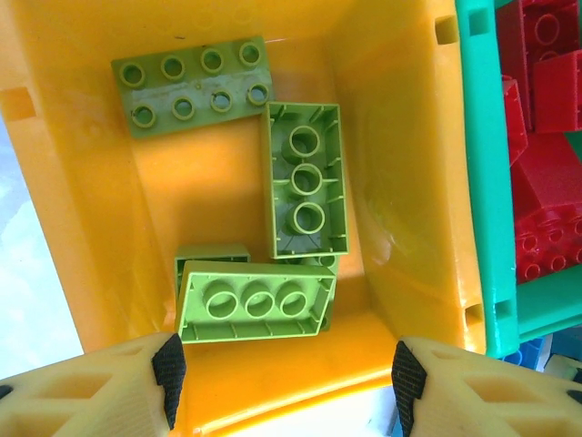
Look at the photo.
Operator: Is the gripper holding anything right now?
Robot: No, its fingers are open with nothing between them.
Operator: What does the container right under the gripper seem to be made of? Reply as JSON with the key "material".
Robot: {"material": "plastic"}
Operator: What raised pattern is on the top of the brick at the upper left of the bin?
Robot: It has two rows of four round, hollow studs.
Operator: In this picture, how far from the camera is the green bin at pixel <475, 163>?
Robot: 10.8 centimetres
